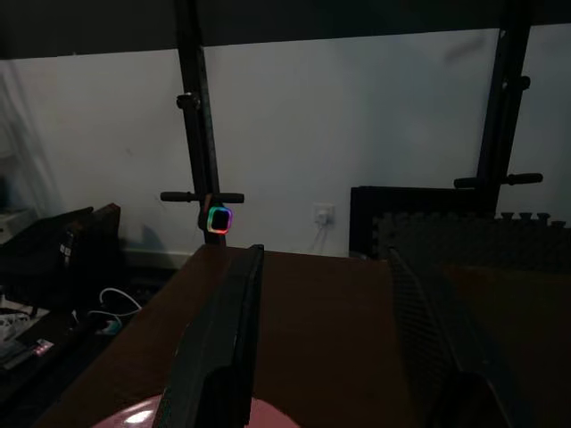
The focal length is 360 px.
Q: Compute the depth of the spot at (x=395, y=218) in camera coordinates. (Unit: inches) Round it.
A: Around 45in.
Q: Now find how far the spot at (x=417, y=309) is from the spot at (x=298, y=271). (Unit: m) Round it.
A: Around 0.37m.
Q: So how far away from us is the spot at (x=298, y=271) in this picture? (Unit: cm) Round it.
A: Around 45cm.
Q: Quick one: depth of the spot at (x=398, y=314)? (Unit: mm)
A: Around 95mm.
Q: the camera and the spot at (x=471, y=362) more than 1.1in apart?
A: Yes.
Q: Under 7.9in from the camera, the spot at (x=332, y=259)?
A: No.
